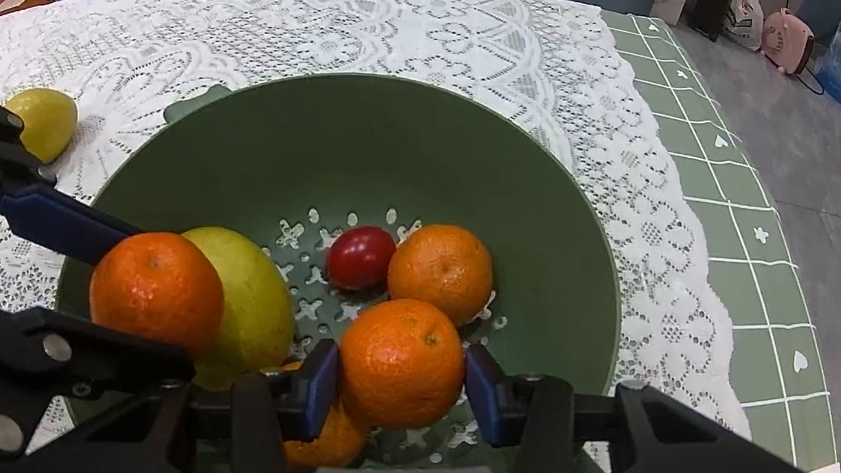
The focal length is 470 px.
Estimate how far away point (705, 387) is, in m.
0.204
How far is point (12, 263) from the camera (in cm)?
22.5
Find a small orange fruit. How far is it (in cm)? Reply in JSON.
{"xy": [440, 266], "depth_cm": 19.5}
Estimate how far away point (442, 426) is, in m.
0.194
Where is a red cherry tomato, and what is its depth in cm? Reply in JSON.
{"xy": [360, 254], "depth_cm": 21.3}
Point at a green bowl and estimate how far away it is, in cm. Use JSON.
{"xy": [290, 161], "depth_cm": 22.4}
